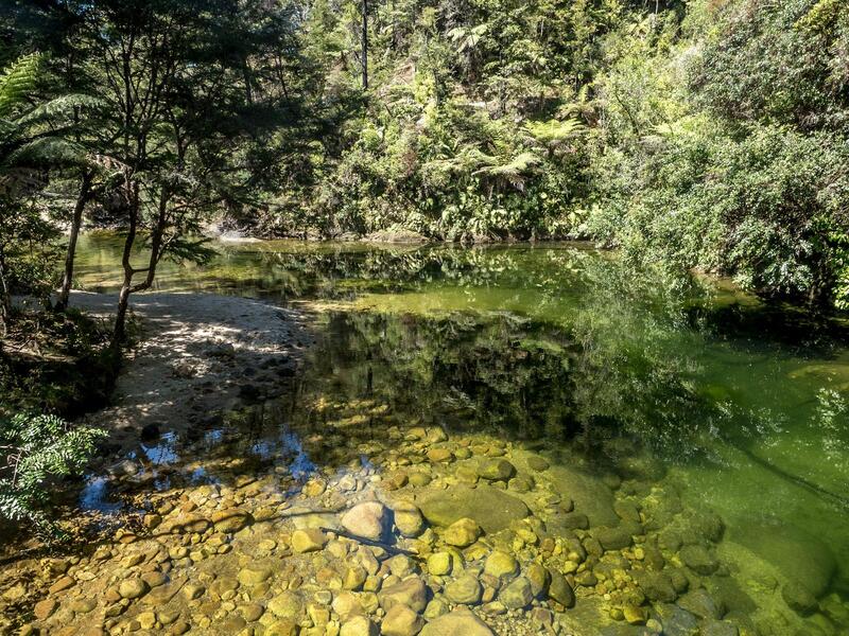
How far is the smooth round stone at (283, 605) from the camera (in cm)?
383.2
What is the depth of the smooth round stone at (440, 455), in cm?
613.9
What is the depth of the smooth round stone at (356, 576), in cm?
412.5
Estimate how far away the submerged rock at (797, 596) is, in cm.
403.9
